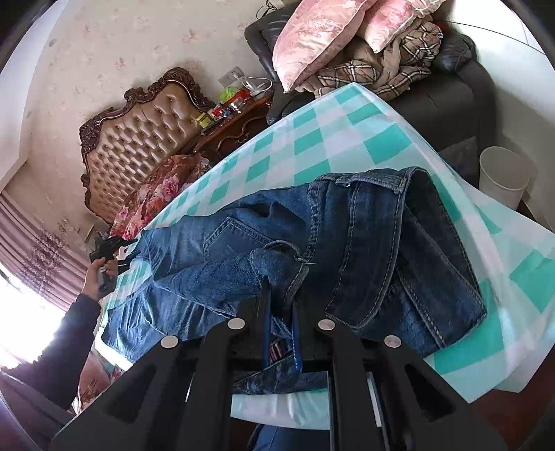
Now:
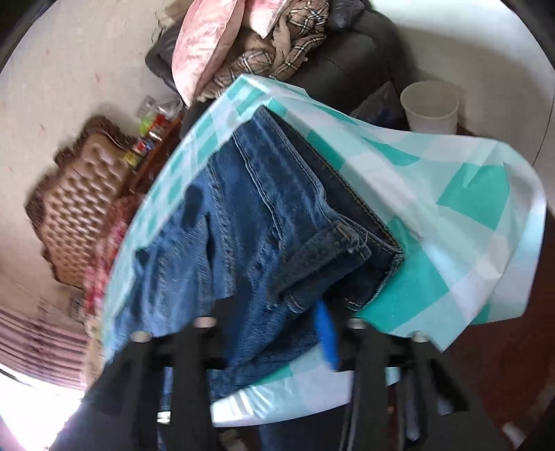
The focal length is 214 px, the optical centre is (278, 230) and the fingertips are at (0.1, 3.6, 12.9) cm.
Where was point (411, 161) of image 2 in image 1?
[496, 230]
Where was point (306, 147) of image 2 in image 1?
[433, 190]
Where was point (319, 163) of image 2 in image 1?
[441, 211]
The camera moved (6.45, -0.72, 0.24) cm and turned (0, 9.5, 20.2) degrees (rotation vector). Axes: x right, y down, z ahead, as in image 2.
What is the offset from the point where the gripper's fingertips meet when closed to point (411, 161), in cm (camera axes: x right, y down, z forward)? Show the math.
Same point in image 1: (496, 230)
Lens distortion: too large to triangulate
Depth ≈ 17.5 cm
Right of the camera ≈ 13.1 cm
Down from the camera ≈ -6.8 cm
Offset = (right, down, depth) - fingertips = (13.1, -6.8, 17.5) - (0.1, 3.6, 12.9) = (13.0, -10.4, 4.6) cm
Would closing now pinch that exact spot? no
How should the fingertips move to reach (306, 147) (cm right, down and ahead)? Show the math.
Same point in image 1: (433, 190)
Lens distortion: too large to triangulate
Depth ≈ 15.5 cm
Right of the camera ≈ 2.2 cm
Down from the camera ≈ -6.4 cm
Offset = (right, down, depth) - fingertips = (2.2, -6.4, 15.5) - (0.1, 3.6, 12.9) = (2.1, -10.0, 2.6) cm
Would closing now pinch that exact spot? no
